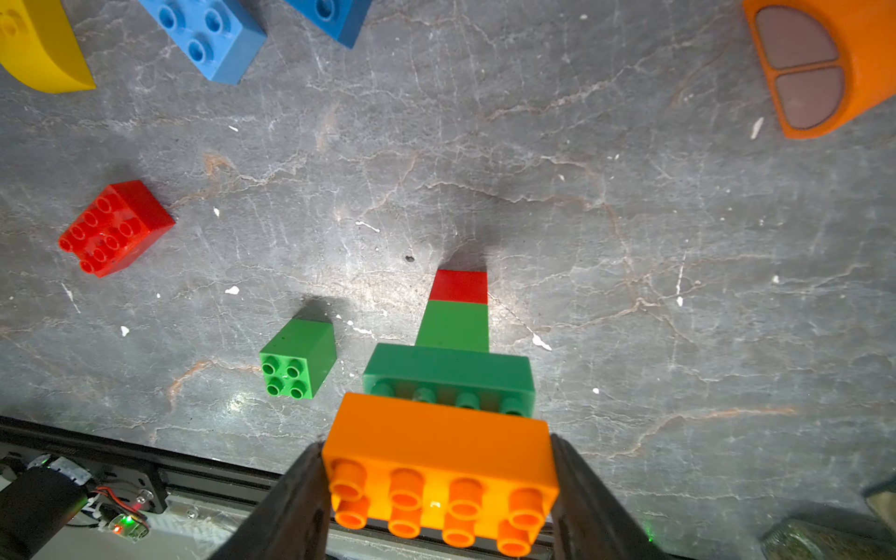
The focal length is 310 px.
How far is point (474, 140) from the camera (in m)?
0.169
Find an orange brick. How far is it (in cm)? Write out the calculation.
Location: (452, 469)
Endpoints: (322, 453), (557, 493)
Size in the image = sqrt((557 - 322)**2 + (493 - 453)**2) = 238 px
Real size ~ 6.2 cm
Distance = focal length * real size / size in the image = 310 * 6.2 / 238 = 8.1 cm
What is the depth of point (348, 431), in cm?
8.8
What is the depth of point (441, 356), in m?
0.117
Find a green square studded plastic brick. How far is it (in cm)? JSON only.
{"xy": [297, 354], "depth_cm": 19.7}
